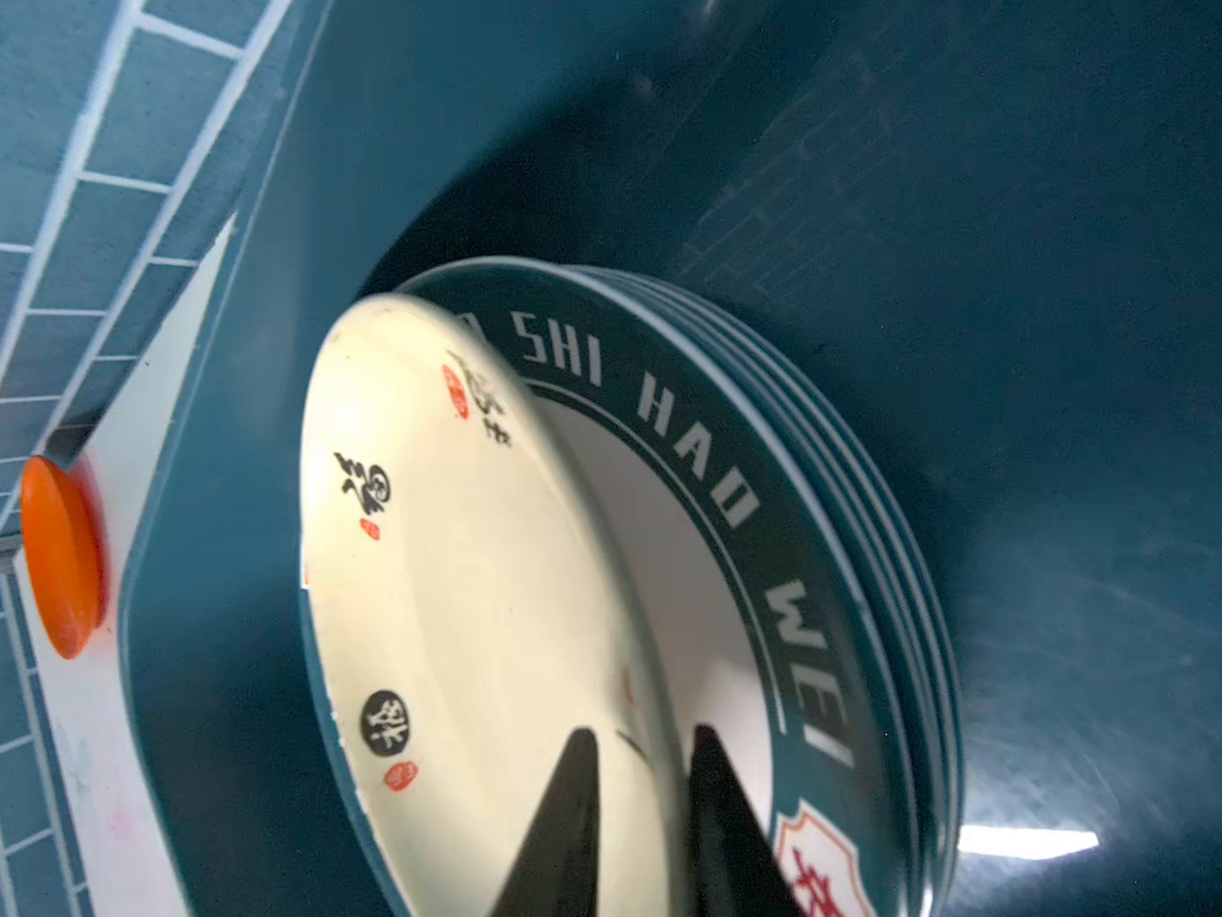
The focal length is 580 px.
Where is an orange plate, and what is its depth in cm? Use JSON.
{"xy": [60, 542], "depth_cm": 46.7}
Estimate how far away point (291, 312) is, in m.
0.145
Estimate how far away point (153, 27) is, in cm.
22.0
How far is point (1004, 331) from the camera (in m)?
0.109
